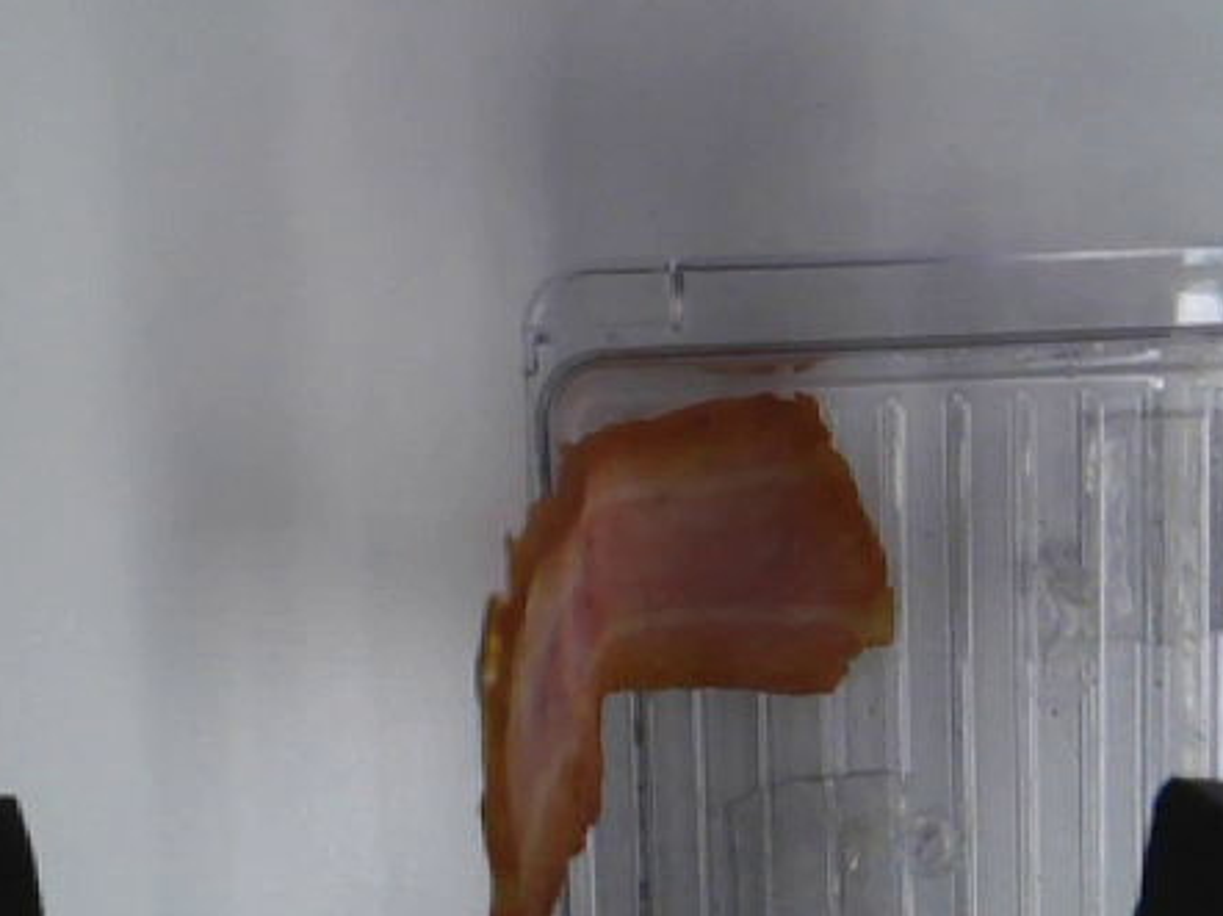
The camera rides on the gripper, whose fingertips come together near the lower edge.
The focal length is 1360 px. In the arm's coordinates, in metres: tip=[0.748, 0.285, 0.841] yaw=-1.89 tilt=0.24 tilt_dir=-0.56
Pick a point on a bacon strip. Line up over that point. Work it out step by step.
Bacon strip: at (682, 571)
Going straight down, the gripper lands at: (570, 794)
Error right in the picture ≈ 0.024 m
Error up in the picture ≈ 0.011 m
Picture right, in the arm's axes = (cos(yaw), sin(yaw)) = (cos(-1.89), sin(-1.89)) = (-0.314, -0.949)
Picture up, in the arm's axes = (-sin(yaw), cos(yaw)) = (0.949, -0.314)
Move = error right · picture right + error up · picture up = 0.024 · (-0.314, -0.949) + 0.011 · (0.949, -0.314) = (0.003, -0.026) m
Target = tip + move = (0.748, 0.285) + (0.003, -0.026) = (0.751, 0.259) m
Length of the move = √(0.003² + (-0.026)²) = 0.026 m
Lined up already (within 0.02 m)? 0.026 ≥ 0.02, so no
